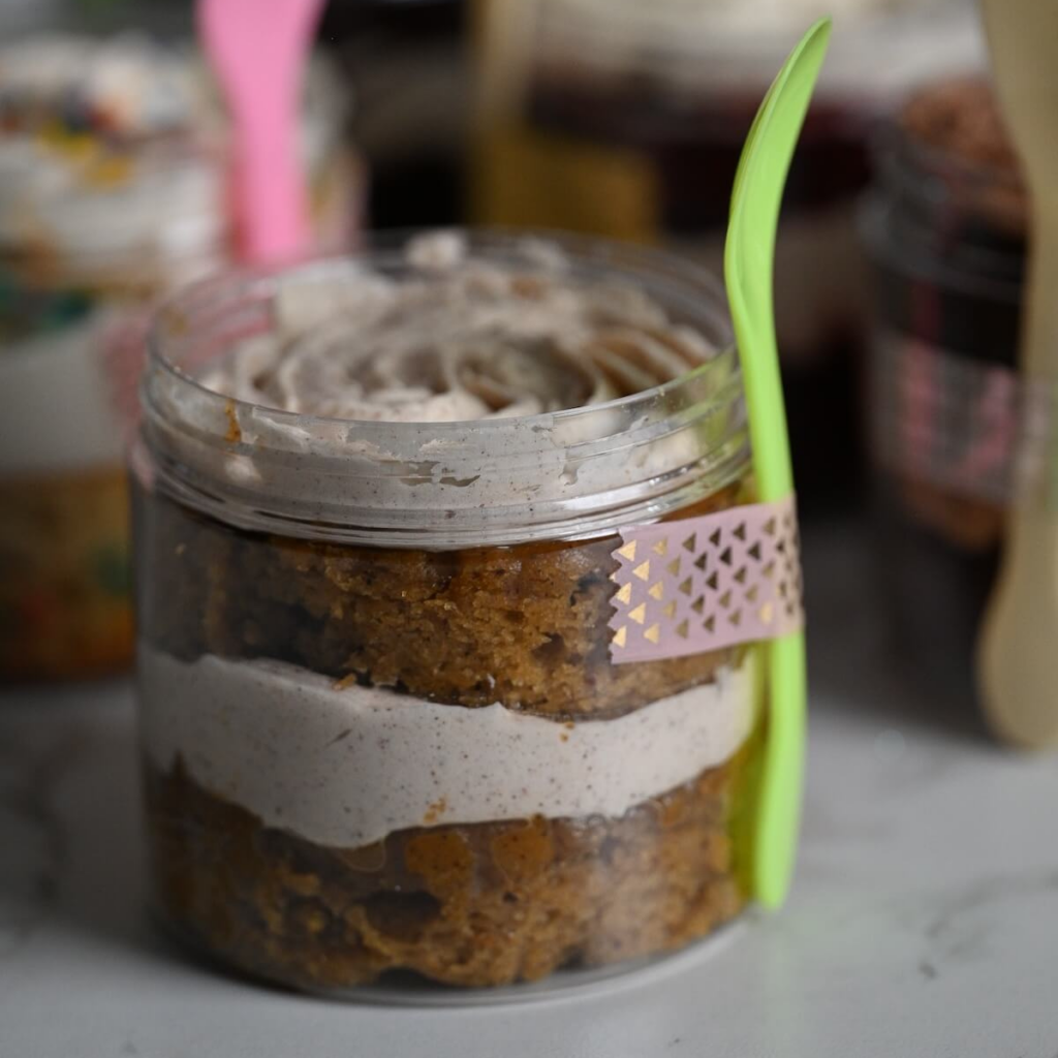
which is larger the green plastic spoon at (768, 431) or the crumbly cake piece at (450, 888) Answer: The green plastic spoon.
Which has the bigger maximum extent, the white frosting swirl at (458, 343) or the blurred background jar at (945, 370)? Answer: The blurred background jar.
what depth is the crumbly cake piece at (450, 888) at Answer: Roughly 28.6 centimetres.
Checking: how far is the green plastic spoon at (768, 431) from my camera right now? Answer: Roughly 29.2 centimetres.
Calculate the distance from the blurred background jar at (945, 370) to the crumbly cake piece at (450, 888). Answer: Roughly 10.9 centimetres.
